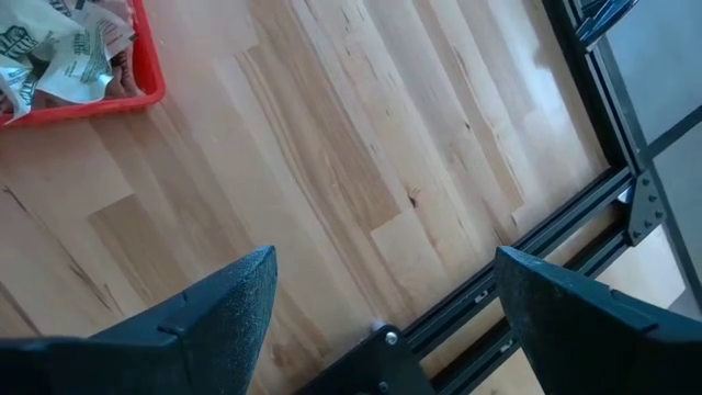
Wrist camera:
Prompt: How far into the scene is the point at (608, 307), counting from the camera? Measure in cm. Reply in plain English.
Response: The camera sees the point at (608, 307) at a depth of 6.8 cm.

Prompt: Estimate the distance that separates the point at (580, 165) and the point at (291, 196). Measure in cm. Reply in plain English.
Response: The point at (580, 165) and the point at (291, 196) sit about 30.1 cm from each other.

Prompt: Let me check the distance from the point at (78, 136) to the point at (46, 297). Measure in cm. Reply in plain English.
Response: The Euclidean distance from the point at (78, 136) to the point at (46, 297) measures 10.3 cm.

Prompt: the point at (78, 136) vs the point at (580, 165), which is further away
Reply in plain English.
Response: Of the point at (78, 136) and the point at (580, 165), the more distant from the viewpoint is the point at (580, 165).

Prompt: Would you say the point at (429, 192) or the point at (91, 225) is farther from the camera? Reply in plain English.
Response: For the point at (429, 192) versus the point at (91, 225), the deeper object is the point at (429, 192).

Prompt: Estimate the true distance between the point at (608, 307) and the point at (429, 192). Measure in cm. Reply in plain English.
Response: The distance of the point at (608, 307) from the point at (429, 192) is about 24.5 cm.

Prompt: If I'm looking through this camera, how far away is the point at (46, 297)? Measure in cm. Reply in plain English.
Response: Looking through the camera, the point at (46, 297) is about 22.1 cm away.

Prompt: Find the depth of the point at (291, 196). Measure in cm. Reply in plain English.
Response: The camera is separated from the point at (291, 196) by 27.2 cm.

